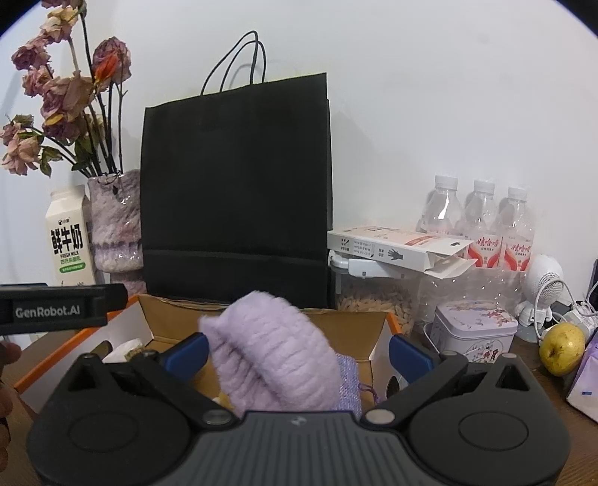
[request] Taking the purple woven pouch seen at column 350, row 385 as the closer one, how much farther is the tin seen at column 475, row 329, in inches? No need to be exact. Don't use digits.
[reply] Two inches.
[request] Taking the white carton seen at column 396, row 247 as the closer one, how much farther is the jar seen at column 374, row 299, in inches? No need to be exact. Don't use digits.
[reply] Two inches.
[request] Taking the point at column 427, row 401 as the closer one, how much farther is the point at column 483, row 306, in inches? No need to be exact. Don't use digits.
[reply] Ten inches.
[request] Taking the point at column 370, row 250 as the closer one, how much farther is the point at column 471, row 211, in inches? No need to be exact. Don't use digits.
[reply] Two inches.
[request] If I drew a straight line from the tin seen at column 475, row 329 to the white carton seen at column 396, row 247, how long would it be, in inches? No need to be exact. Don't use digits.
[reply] Five inches.
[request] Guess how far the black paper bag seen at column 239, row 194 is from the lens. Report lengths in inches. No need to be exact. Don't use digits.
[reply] Twelve inches.
